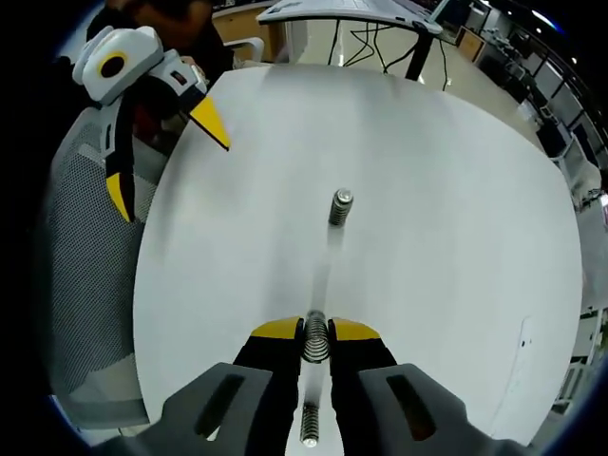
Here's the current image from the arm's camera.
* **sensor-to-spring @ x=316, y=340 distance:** 94 millimetres
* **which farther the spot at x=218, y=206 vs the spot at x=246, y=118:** The spot at x=246, y=118
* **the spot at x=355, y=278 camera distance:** 184 millimetres
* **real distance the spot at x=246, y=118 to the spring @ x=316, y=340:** 284 millimetres
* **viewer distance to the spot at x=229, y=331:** 170 millimetres
